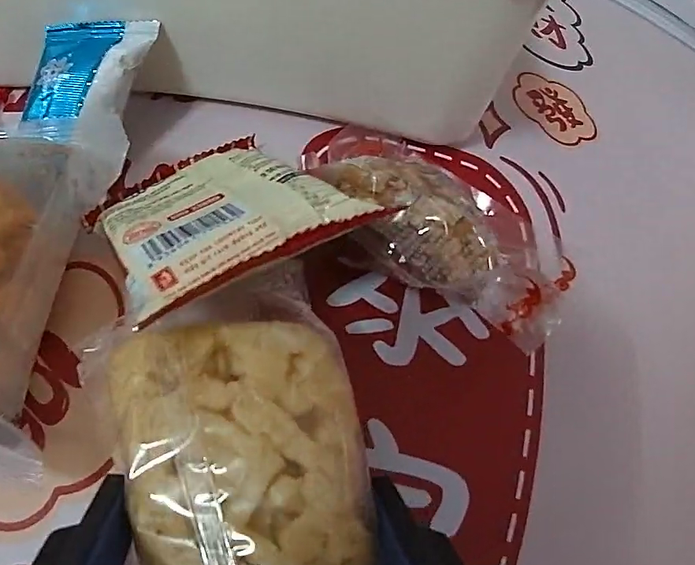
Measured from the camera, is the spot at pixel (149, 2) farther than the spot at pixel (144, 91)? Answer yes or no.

no

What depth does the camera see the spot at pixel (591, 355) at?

about 157 mm

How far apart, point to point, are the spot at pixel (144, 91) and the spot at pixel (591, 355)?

about 204 mm

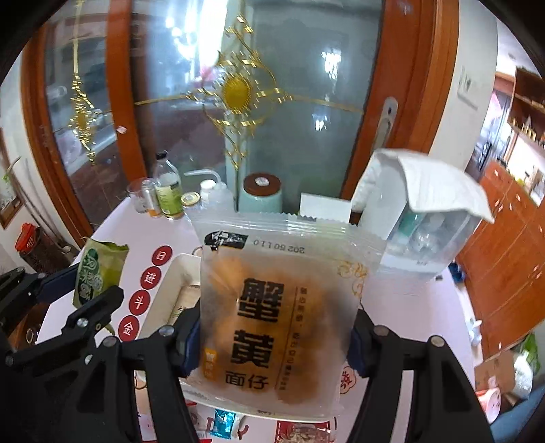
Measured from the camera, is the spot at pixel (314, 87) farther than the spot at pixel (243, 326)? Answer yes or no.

yes

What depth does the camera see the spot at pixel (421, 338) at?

about 347 mm

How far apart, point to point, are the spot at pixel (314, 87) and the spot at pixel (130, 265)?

about 596 mm

